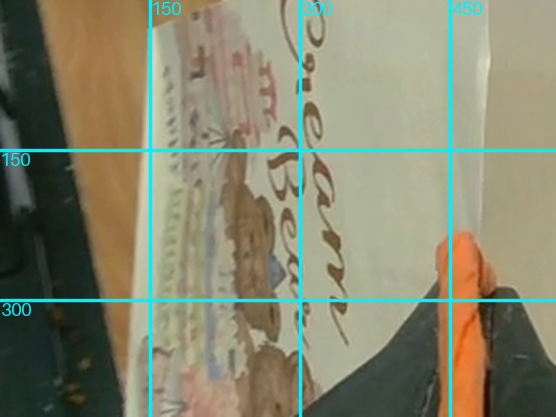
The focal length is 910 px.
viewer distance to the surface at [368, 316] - 184 millimetres
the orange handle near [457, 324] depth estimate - 117 millimetres
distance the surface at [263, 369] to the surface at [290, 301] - 26 millimetres
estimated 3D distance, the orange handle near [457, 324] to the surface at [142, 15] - 715 millimetres
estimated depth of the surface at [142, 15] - 798 millimetres
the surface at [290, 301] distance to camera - 221 millimetres
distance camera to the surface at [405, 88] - 165 millimetres
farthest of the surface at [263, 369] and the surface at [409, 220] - The surface at [263, 369]
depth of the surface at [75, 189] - 715 millimetres
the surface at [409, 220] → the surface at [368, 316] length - 27 millimetres
